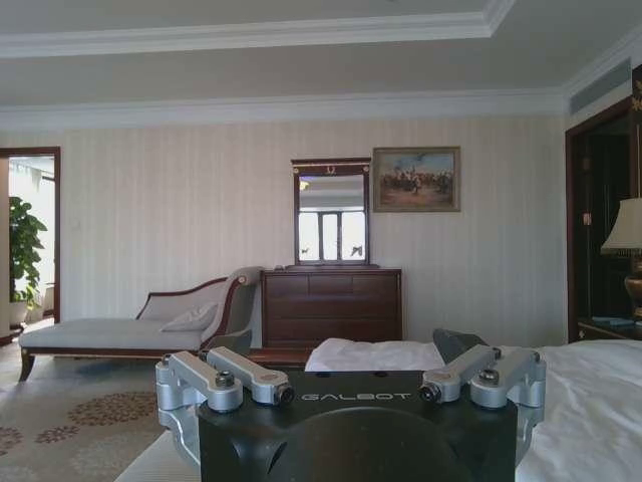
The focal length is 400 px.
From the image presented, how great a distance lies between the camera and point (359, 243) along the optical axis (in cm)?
345.7

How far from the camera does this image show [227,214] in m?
3.498

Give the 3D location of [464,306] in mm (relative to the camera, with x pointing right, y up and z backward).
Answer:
(1232, -519, -3422)

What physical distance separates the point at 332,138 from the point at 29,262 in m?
3.533

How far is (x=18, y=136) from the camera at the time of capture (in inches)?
138.73

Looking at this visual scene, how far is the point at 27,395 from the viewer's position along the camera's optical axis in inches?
102.85

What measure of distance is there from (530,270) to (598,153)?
1.102 metres

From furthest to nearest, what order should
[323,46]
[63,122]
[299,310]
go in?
[63,122], [299,310], [323,46]

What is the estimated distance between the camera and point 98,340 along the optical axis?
113.14 inches

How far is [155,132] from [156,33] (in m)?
1.083

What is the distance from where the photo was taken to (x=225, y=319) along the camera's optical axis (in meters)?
2.870

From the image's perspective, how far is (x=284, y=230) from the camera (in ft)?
11.416

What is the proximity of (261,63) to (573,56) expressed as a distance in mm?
2285

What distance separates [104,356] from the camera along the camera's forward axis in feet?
9.566

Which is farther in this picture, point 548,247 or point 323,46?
point 548,247

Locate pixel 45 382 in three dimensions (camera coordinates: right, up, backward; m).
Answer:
(-2.006, -0.980, -2.846)

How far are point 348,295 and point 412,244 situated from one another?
31.66 inches

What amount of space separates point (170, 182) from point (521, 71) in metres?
3.053

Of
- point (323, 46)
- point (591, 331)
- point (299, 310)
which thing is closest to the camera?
point (591, 331)

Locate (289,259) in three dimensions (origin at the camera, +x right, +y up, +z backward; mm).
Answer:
(-290, -113, -3476)

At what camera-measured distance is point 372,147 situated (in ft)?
11.361
